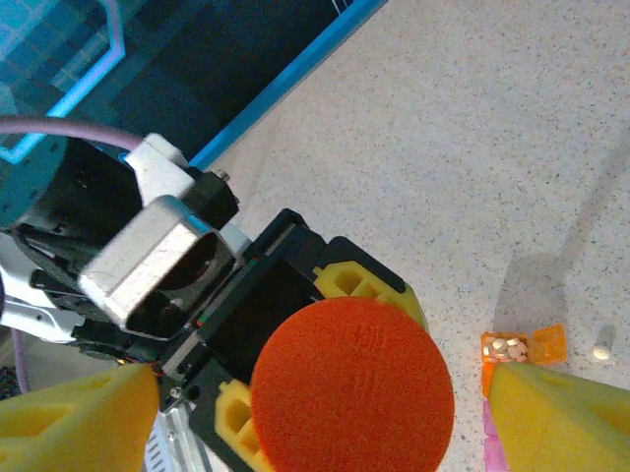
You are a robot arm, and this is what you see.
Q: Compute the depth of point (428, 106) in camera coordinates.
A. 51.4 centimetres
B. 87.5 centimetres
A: A
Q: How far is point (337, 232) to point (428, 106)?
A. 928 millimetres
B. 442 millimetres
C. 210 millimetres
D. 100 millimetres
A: C
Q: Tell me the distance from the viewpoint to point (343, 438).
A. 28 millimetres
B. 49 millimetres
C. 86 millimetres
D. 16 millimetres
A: C
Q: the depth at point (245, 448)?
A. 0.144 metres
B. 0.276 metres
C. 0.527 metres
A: A
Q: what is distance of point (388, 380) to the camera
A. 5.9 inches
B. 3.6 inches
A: B
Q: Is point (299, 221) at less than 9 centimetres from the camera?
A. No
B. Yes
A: A
